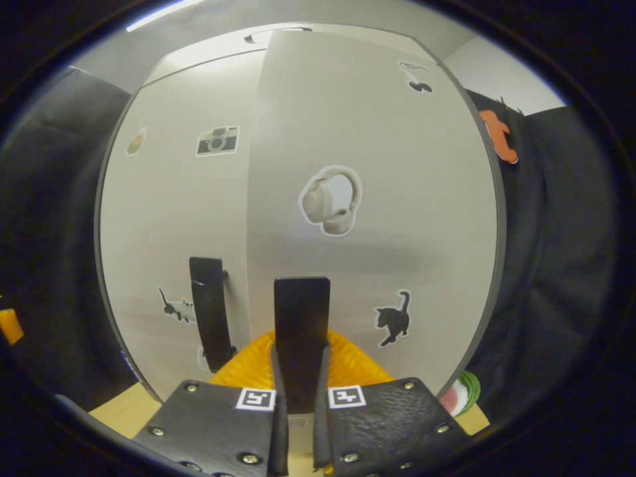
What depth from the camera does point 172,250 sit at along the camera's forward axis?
18.2cm

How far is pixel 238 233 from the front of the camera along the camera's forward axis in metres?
0.182

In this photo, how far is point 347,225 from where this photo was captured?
0.501 feet

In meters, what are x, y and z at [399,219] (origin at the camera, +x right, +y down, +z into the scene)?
(0.063, -0.017, 0.155)

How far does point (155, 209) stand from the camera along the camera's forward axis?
0.181m

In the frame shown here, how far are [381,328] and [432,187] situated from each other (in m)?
0.140

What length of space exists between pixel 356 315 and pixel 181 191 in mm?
211

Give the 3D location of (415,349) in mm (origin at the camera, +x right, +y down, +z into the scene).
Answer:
(98, 121, 166)

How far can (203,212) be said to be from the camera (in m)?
0.181

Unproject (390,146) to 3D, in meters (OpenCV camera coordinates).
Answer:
(0.060, -0.084, 0.150)

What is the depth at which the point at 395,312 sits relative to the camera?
0.526ft

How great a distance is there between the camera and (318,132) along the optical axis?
5.81 inches

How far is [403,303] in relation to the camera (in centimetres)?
16.0

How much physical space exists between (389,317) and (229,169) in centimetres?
20.8

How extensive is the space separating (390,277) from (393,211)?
0.058 metres

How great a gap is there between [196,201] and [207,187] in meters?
0.019

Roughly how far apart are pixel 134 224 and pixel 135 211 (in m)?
0.019

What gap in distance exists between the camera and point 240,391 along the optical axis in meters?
0.059
